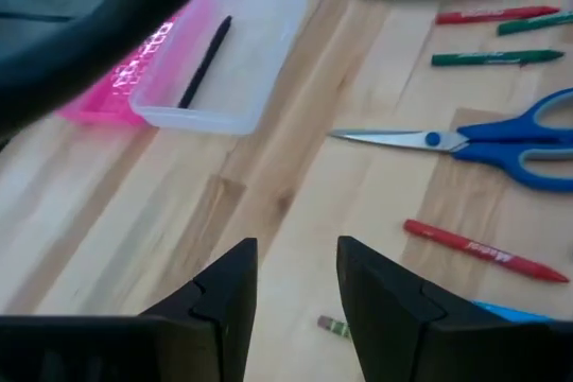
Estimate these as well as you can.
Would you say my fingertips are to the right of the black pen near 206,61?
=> Yep.
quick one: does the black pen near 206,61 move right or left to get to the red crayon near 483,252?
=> Right.
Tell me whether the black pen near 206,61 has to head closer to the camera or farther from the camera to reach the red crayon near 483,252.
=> Closer.
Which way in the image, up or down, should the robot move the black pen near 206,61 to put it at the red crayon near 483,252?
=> Down.
